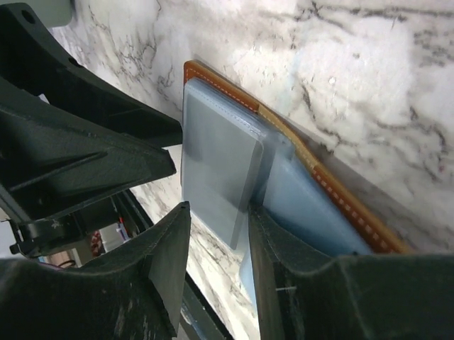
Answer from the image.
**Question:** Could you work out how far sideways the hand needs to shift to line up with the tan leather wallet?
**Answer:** right 2.3 inches

